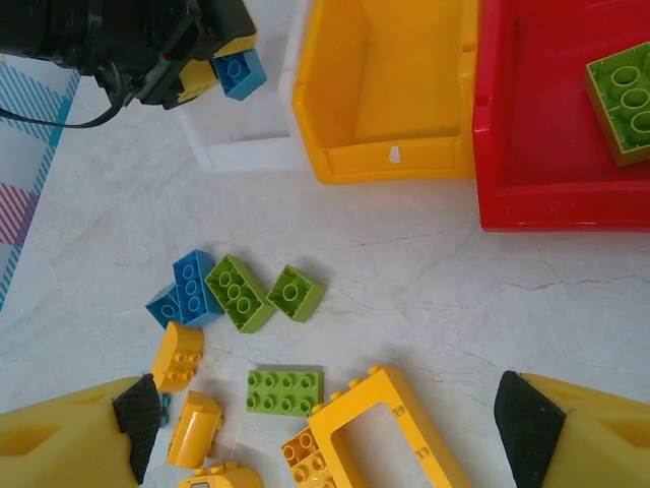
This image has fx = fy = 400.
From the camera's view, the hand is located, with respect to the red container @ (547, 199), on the left.
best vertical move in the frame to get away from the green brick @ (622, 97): down
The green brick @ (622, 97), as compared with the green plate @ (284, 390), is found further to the right in the image.
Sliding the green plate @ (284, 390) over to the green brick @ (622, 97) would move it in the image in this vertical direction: up.
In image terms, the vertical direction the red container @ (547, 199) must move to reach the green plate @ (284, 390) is down.
